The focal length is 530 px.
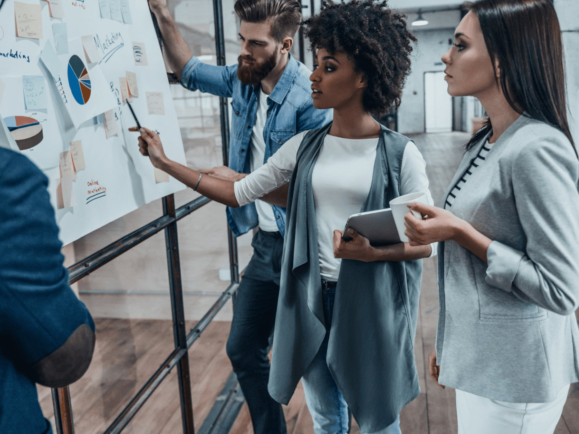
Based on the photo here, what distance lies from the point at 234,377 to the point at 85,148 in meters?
1.81

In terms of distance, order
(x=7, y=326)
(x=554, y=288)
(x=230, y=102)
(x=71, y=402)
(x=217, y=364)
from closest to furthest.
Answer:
(x=7, y=326)
(x=554, y=288)
(x=71, y=402)
(x=230, y=102)
(x=217, y=364)

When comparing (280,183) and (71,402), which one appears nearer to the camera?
(71,402)

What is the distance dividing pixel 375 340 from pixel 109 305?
1.67 m

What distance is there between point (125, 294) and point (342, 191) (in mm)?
1643

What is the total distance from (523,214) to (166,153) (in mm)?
1024

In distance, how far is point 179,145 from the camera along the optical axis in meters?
1.70

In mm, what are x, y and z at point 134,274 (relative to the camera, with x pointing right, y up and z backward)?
(-791, -290, -2703)

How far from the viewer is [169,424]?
2.12 meters

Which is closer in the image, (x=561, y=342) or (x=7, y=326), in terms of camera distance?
(x=7, y=326)

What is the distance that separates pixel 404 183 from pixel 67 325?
1043 mm

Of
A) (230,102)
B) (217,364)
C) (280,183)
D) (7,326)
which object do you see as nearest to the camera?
(7,326)

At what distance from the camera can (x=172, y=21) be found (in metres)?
1.68

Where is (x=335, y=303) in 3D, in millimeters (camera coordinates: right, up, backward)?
(125, -234, -1455)

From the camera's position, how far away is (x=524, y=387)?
1.10 m

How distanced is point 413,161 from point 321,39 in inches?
17.0

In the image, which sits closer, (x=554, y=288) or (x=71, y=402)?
(x=554, y=288)

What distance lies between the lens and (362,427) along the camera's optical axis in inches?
58.4

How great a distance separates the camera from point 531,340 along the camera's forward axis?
1104 mm

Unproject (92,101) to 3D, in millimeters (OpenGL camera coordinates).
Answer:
(-464, 272, -1237)

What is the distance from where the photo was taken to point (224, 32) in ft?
7.88

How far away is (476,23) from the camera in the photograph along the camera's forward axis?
114 centimetres

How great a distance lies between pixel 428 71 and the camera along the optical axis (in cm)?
1741
